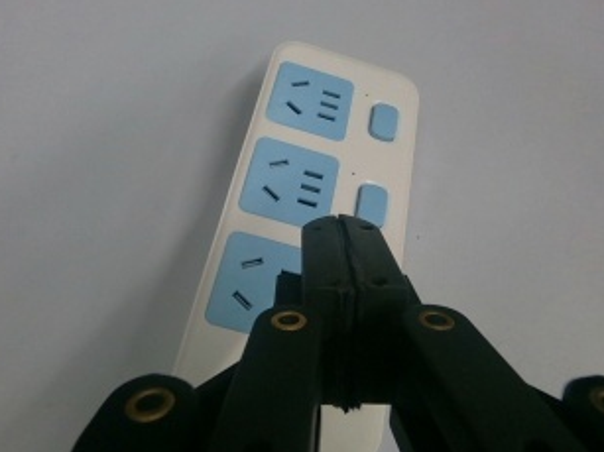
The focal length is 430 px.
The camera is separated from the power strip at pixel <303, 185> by 16.6 cm.
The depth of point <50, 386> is 14.8 cm.
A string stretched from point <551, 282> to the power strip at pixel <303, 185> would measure 13.5 cm.
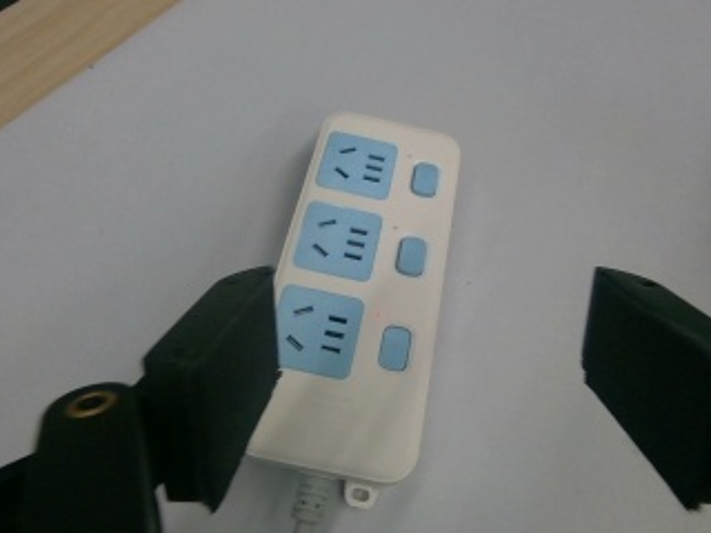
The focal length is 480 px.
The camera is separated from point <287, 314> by 19.6 cm.
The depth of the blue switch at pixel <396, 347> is 19.3 cm.
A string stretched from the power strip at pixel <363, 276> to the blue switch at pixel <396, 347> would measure 3.3 cm.
